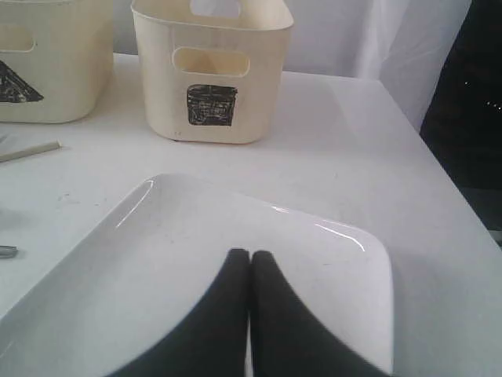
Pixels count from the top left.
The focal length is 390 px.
How far is the white plate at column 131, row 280 from where the fingertips are? Answer in a sentence.
Answer: Distance is 8.5 inches.
